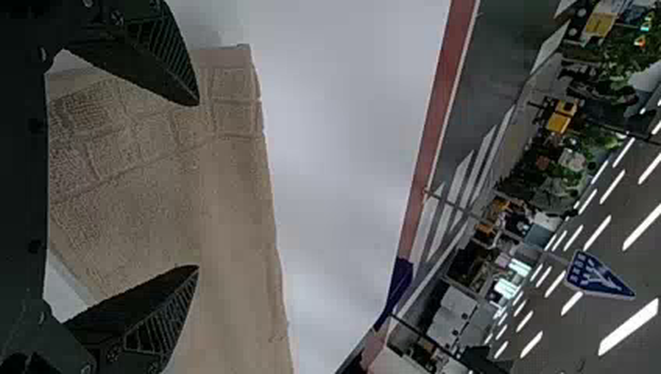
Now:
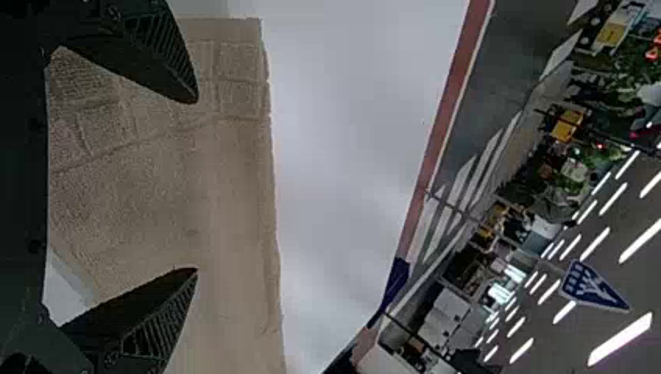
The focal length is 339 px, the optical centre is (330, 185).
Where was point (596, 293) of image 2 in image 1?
[600, 282]
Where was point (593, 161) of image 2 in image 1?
[590, 150]
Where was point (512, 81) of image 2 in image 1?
[503, 77]
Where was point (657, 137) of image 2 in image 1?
[650, 123]
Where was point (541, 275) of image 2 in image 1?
[546, 267]
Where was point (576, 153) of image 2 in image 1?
[572, 143]
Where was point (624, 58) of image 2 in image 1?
[612, 47]
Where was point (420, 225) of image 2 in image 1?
[421, 224]
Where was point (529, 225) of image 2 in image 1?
[530, 218]
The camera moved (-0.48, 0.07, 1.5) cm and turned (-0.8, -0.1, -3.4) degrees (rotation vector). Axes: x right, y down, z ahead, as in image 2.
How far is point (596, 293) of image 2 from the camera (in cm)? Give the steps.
In image 1: (600, 282)
Lens distortion: small
Without the rotation = (600, 282) rotated by (0.8, 0.1, 3.4) degrees = (594, 293)
Parallax in x = 594 - 596 = -2 px, too small to triangulate
Depth by eye ≈ 284.4 cm
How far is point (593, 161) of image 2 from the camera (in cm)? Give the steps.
In image 1: (590, 150)
Lens distortion: small
Without the rotation = (590, 150) rotated by (0.8, 0.1, 3.4) degrees = (593, 161)
Parallax in x = 593 - 593 = 0 px, too small to triangulate
Depth by eye ≈ 834.6 cm
